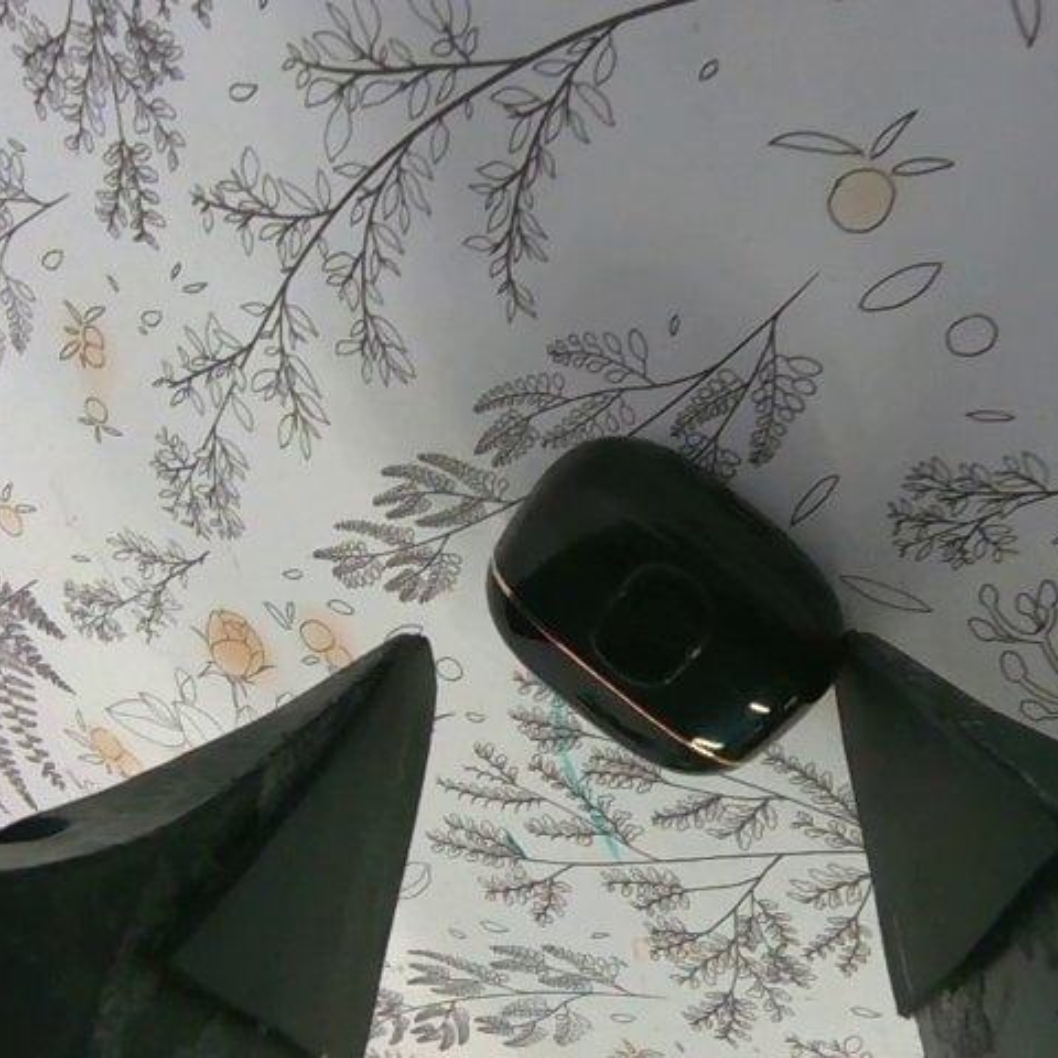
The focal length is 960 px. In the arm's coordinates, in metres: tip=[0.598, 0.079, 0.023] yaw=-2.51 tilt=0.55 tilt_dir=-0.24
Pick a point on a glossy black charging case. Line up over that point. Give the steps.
Glossy black charging case: at (660, 600)
Where the gripper would land: (634, 656)
Gap right in the image ≈ 0.007 m
Gap up in the image ≈ 0.015 m
Image right, in the arm's axes = (cos(yaw), sin(yaw)) = (cos(-2.51), sin(-2.51)) = (-0.807, -0.590)
Image up, in the arm's axes = (-sin(yaw), cos(yaw)) = (0.590, -0.807)
Move = gap right · image right + gap up · image up = 0.007 · (-0.807, -0.590) + 0.015 · (0.590, -0.807) = (0.003, -0.016) m
New position = tip + move = (0.598, 0.079) + (0.003, -0.016) = (0.601, 0.063) m
Distance to move = √(0.003² + (-0.016)²) = 0.016 m
Lined up to begin with (within 0.02 m)? 0.016 < 0.02, so yes
